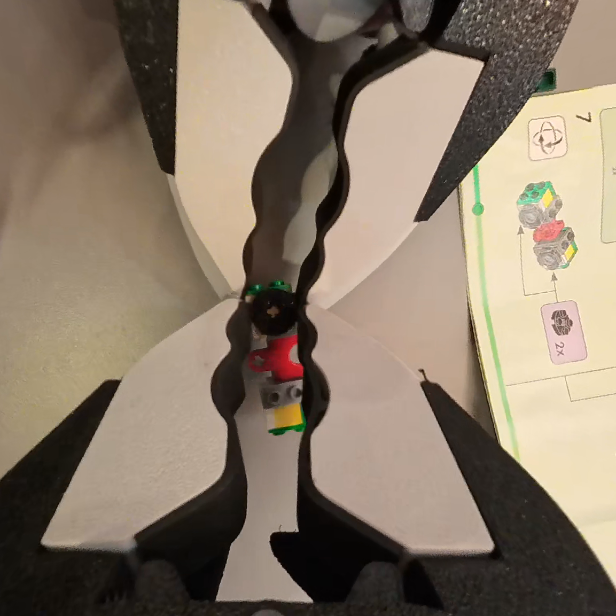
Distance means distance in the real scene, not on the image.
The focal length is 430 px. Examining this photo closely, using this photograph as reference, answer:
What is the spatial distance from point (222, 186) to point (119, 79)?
3.42 inches

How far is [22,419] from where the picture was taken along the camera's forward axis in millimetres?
168

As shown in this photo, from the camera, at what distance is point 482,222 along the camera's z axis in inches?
7.54

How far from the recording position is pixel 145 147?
0.168 meters

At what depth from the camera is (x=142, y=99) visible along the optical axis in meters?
0.103

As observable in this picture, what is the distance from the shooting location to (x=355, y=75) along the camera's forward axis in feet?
0.362

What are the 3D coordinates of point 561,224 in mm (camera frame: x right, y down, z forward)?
(106, -34, 197)

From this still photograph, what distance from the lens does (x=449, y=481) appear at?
73mm

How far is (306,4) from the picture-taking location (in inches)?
4.44

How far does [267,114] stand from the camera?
10.7 cm

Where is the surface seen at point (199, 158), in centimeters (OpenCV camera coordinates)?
(-2.9, -3.8, 11.3)

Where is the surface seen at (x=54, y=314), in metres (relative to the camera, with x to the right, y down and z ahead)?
(-0.104, 0.003, 0.167)

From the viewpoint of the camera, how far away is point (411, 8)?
0.316 ft

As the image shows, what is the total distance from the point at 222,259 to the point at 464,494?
9.2 centimetres
